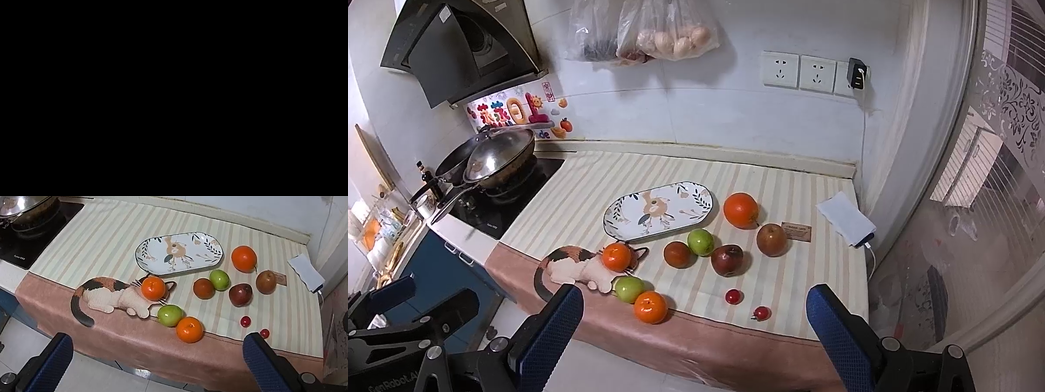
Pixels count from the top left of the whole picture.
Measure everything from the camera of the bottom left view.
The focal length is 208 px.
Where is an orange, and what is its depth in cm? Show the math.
Pixel: (153, 288)
Endpoints: (144, 280), (162, 297)
Size in the image = sqrt((162 - 144)^2 + (297 - 280)^2) = 25 px
Real size: about 6.4 cm
Distance from the camera = focal length * real size / size in the image = 208 * 6.4 / 25 = 53.2 cm
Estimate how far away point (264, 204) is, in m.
0.677
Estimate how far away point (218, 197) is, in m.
0.732
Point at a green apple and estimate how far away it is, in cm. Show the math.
Pixel: (170, 315)
Endpoints: (159, 307), (179, 321)
Size in the image = sqrt((179 - 159)^2 + (321 - 307)^2) = 24 px
Real size: about 5.9 cm
Distance from the camera = focal length * real size / size in the image = 208 * 5.9 / 24 = 51.1 cm
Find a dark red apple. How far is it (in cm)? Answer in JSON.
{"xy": [240, 294], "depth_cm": 50.9}
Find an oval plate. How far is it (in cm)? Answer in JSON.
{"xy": [179, 253], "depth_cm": 66.4}
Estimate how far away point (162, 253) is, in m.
0.664
